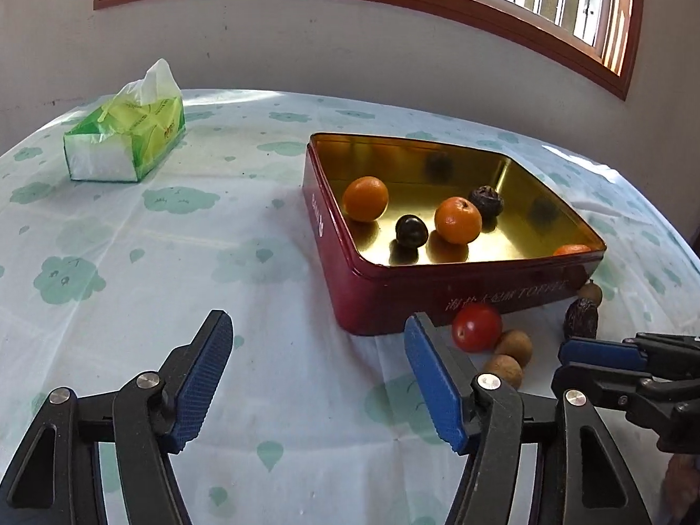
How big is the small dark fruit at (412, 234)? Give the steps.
Physical span: about 2.4 cm
Opposite edges: (412, 214), (412, 248)
Span in the image = 248 - 214 = 34 px
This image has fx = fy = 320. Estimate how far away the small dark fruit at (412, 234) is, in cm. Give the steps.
Distance = focal length * physical span / span in the image = 320 * 2.4 / 34 = 22.6 cm
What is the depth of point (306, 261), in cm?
21.7
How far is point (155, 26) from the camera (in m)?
0.573
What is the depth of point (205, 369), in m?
0.087
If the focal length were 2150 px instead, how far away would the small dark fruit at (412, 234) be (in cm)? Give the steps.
Distance = focal length * physical span / span in the image = 2150 * 2.4 / 34 = 151.8 cm
